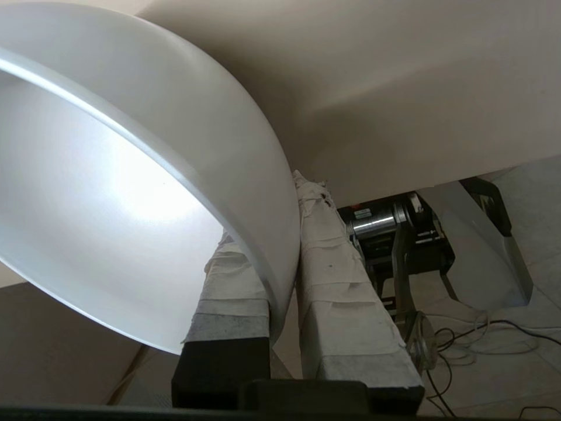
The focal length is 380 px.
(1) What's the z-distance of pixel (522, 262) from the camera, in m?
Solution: About 1.013 metres from the camera.
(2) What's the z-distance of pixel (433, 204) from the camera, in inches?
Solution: Roughly 36.4 inches from the viewpoint.
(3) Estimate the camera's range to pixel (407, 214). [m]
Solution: Maybe 1.051 metres.
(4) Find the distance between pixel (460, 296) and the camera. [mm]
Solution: It's about 1117 millimetres away.
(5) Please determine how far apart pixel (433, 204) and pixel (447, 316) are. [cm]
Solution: Somewhere around 76.8 centimetres.
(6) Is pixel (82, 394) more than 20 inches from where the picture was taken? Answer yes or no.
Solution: yes
